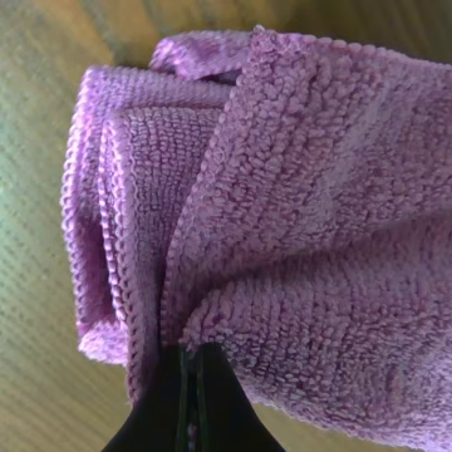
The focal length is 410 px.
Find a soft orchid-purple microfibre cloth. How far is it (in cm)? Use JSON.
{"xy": [328, 193], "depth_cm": 9.1}
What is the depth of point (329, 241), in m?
0.10
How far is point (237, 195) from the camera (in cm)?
8.7
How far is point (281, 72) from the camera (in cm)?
8.2
